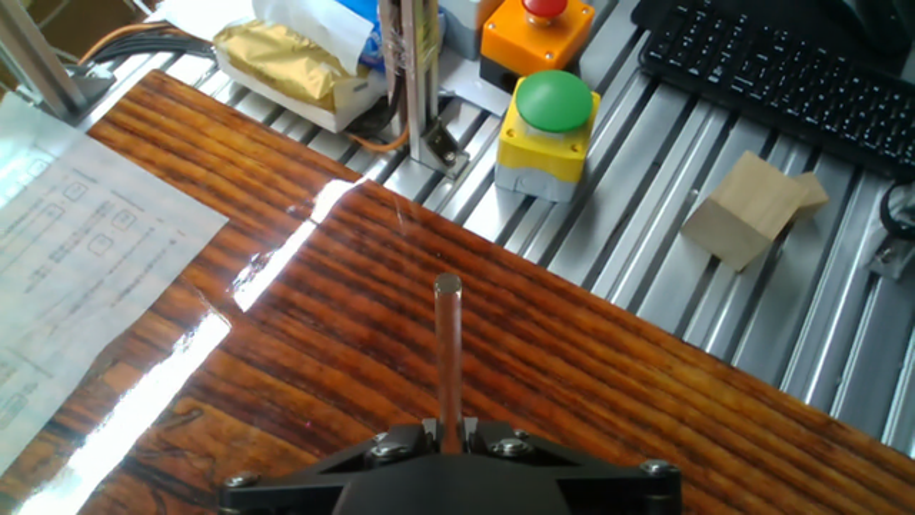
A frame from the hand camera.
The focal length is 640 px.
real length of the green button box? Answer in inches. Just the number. 4.1
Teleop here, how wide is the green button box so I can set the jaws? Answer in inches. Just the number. 2.8
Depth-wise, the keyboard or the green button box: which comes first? green button box
